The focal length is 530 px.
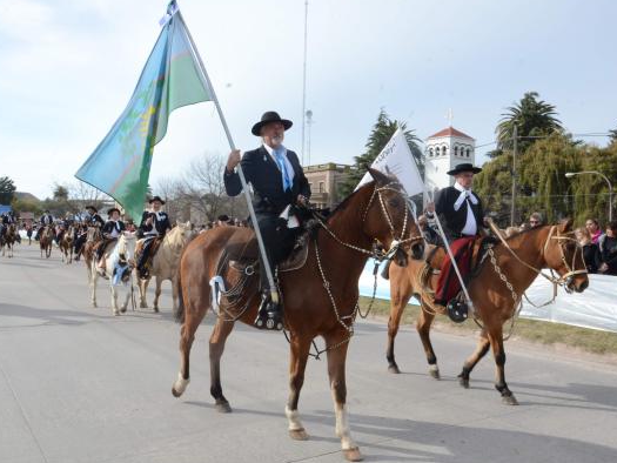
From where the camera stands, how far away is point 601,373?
23.3 ft

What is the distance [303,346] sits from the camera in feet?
15.1

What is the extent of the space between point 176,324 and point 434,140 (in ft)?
181

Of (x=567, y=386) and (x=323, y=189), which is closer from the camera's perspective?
(x=567, y=386)

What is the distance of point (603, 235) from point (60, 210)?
7931 centimetres

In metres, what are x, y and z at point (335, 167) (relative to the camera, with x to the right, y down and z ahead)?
(3.57, -8.58, 70.57)

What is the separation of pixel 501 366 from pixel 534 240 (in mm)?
1580

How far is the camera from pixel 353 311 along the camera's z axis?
4658 millimetres

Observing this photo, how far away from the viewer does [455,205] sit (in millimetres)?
7000

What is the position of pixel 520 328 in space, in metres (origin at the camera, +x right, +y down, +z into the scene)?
(3.69, 1.70, 9.37)

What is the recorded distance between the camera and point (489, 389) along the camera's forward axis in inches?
249

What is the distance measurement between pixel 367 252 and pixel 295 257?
0.64 meters

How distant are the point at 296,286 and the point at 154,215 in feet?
27.9

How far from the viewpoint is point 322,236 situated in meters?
4.73

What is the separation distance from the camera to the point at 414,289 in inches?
292

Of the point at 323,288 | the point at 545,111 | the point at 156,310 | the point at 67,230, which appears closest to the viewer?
the point at 323,288

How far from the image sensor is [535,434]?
4874 millimetres

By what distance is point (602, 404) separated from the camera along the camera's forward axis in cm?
577

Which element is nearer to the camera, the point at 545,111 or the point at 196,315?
the point at 196,315

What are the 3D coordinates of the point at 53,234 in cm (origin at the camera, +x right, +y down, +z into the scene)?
(-1553, 18, 3128)

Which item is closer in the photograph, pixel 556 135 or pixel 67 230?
pixel 67 230

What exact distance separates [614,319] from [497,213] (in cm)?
3537

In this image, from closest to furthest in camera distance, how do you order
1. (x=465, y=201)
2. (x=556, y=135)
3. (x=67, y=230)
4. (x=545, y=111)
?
1. (x=465, y=201)
2. (x=67, y=230)
3. (x=556, y=135)
4. (x=545, y=111)
